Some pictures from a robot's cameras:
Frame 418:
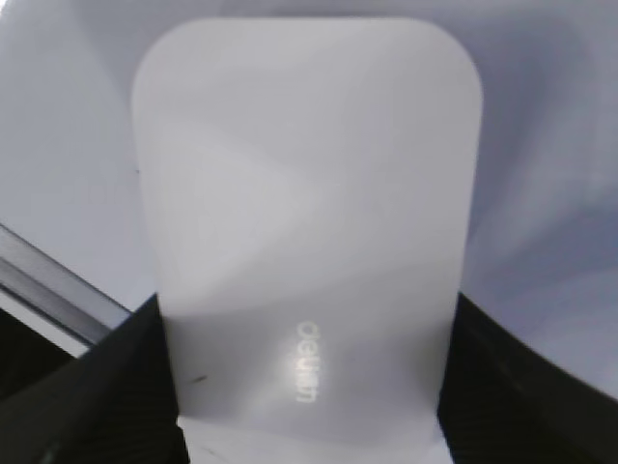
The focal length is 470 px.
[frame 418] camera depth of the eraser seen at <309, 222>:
8.9 cm
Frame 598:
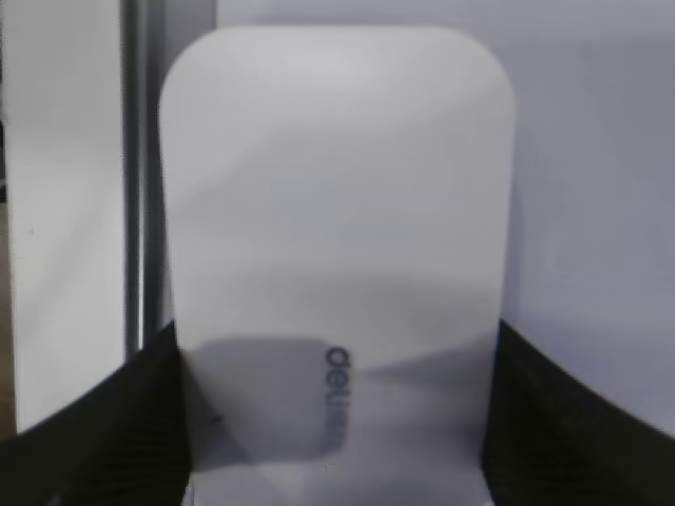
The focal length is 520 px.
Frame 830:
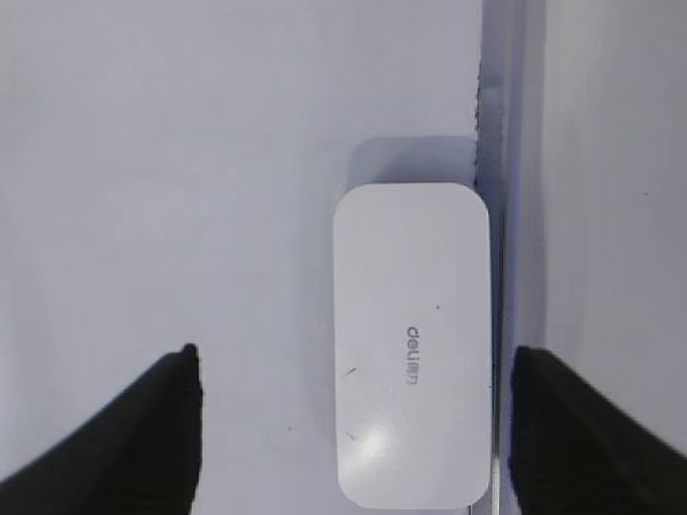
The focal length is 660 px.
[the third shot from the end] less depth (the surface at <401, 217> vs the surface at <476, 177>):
the surface at <401, 217>
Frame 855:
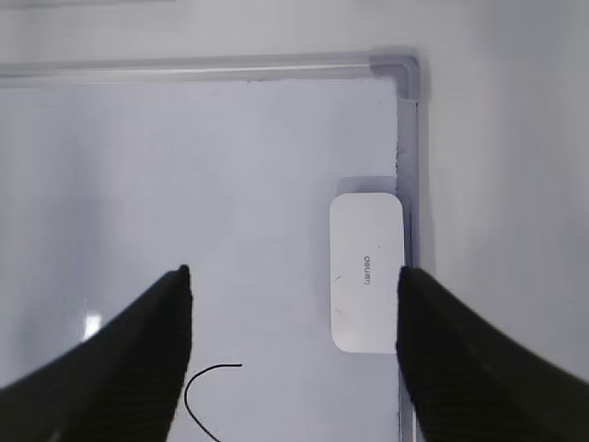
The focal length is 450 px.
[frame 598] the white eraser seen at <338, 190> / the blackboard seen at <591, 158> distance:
7.7 cm
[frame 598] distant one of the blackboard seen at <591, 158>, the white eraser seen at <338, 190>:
the blackboard
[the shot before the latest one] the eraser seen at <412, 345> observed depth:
26.1 cm
